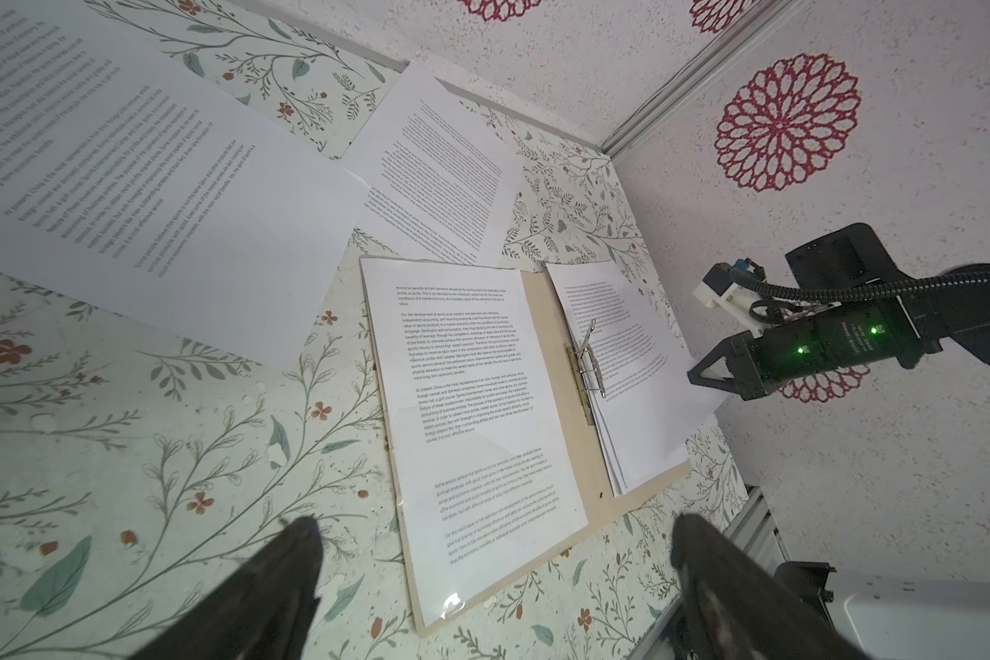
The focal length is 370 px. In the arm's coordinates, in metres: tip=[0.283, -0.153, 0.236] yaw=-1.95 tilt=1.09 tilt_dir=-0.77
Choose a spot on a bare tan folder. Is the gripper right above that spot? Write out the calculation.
Bare tan folder: pixel (603, 508)
Spot straight below the gripper: (301, 540)
Offset right in the image: about 0.325 m
Offset up in the image: about 0.028 m
Image right, in the arm's axes = (cos(yaw), sin(yaw)) = (cos(-1.95), sin(-1.95)) = (-0.370, -0.929)
Image up, in the arm's axes = (-sin(yaw), cos(yaw)) = (0.929, -0.370)
Move = offset right * image right + offset up * image up = 0.325 * (-0.370, -0.929) + 0.028 * (0.929, -0.370) = (-0.094, -0.312) m
New position = tip + move = (0.283, -0.153) + (-0.094, -0.312) = (0.189, -0.465) m
Length of the move = sqrt((-0.094)^2 + (-0.312)^2) = 0.326 m
Lined up (within 0.02 m)? 0.326 >= 0.02, so no
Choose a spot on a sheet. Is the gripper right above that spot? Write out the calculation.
Sheet: pixel (488, 500)
Spot straight below the gripper: (301, 540)
Offset right in the image: about 0.157 m
Offset up in the image: about 0.029 m
Image right, in the arm's axes = (cos(yaw), sin(yaw)) = (cos(-1.95), sin(-1.95)) = (-0.370, -0.929)
Image up, in the arm's axes = (-sin(yaw), cos(yaw)) = (0.929, -0.370)
Move = offset right * image right + offset up * image up = 0.157 * (-0.370, -0.929) + 0.029 * (0.929, -0.370) = (-0.031, -0.157) m
New position = tip + move = (0.283, -0.153) + (-0.031, -0.157) = (0.252, -0.310) m
Length of the move = sqrt((-0.031)^2 + (-0.157)^2) = 0.160 m
Lined up (within 0.02 m)? 0.160 >= 0.02, so no
